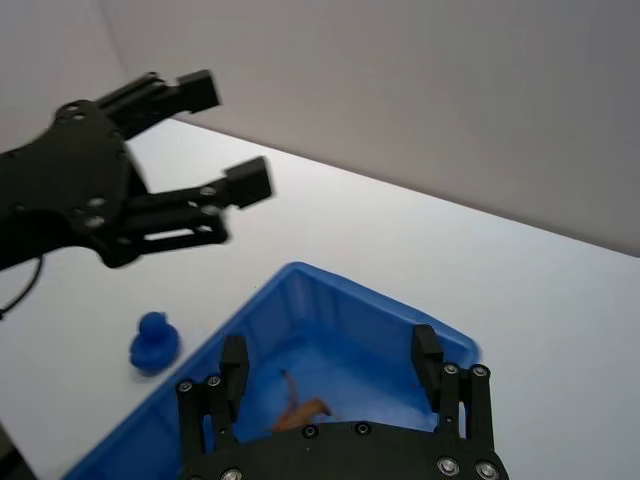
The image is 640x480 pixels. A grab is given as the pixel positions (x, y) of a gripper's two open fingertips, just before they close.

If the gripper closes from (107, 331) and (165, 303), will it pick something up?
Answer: No

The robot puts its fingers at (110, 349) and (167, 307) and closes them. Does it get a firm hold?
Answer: No

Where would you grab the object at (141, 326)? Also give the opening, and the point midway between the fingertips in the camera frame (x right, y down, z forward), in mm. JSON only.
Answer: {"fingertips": [[111, 364], [194, 328]], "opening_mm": 81, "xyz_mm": [-159, 103, 382]}

